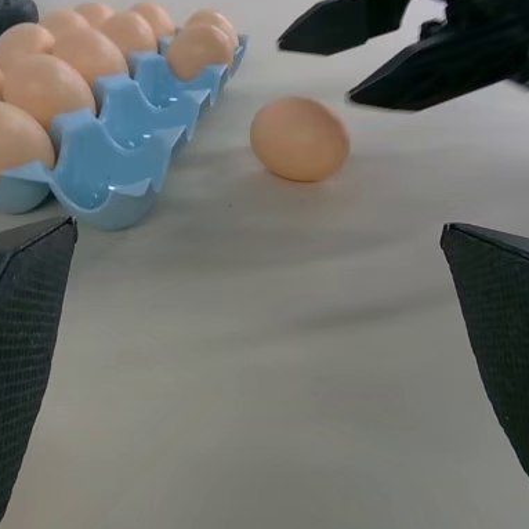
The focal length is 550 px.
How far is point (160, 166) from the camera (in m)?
0.233
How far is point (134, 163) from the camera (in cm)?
24.0
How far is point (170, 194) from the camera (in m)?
0.261
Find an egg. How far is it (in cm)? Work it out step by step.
Location: (300, 142)
Endpoints: (250, 139), (348, 139)
Size in pixels = 348 - 250 = 98 px
True size ≈ 4.7 cm
Distance = focal length · true size / size in pixels = 550 · 4.7 / 98 = 26.4 cm
